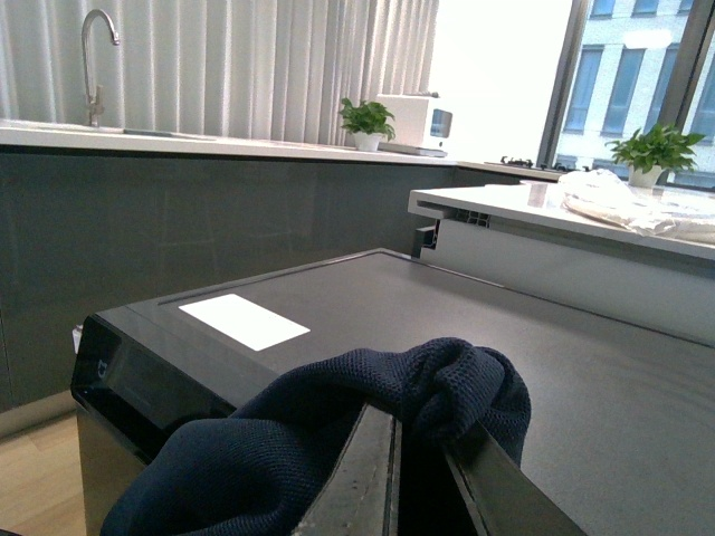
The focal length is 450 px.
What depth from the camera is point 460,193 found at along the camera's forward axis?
2.830 feet

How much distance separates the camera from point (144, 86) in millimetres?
1958

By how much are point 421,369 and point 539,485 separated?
26.8 cm

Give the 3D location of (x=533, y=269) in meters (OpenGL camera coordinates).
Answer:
(0.288, 0.006, -0.728)

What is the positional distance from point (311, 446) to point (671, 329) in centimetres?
69.5

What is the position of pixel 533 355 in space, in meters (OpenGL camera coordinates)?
(0.195, -0.091, -0.492)

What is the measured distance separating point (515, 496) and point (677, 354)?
0.61 metres

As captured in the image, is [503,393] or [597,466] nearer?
[503,393]

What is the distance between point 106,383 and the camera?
1.398ft

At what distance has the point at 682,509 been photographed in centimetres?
29.3

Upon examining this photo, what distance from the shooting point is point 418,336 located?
0.50 metres

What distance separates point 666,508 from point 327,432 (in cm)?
31.1

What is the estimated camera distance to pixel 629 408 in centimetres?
40.9

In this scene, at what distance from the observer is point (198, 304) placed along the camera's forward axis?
1.648 feet

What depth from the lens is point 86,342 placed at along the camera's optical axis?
1.454 feet

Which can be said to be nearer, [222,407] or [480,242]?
[222,407]

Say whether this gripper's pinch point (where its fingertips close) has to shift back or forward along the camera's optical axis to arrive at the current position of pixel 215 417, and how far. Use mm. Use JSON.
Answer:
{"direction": "forward", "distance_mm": 241}

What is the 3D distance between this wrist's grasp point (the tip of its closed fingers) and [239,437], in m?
0.04

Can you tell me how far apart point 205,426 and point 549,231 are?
694 mm

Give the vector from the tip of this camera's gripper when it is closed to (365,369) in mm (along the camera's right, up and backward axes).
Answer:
(-6, 4, 12)

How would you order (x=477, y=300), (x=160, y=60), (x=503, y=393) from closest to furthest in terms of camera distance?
(x=503, y=393) → (x=477, y=300) → (x=160, y=60)

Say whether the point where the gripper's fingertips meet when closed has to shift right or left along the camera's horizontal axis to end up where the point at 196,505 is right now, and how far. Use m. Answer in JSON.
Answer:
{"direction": "left", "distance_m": 0.045}

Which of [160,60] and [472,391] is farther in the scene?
[160,60]

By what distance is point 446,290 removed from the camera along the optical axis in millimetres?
677

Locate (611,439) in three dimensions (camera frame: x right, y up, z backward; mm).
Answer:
(206, -135, -359)

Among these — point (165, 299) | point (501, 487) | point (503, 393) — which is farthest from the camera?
point (165, 299)

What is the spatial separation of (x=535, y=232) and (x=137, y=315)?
1.923ft
